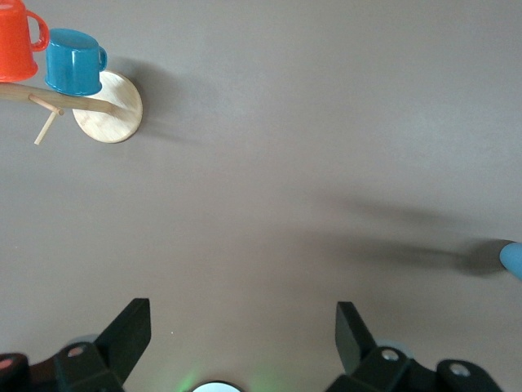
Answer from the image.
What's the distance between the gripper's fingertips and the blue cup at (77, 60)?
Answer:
0.446 m
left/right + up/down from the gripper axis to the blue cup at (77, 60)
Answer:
0.249 m left; 0.230 m up
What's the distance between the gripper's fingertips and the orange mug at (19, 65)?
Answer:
0.365 m
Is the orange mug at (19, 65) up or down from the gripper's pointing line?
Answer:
up
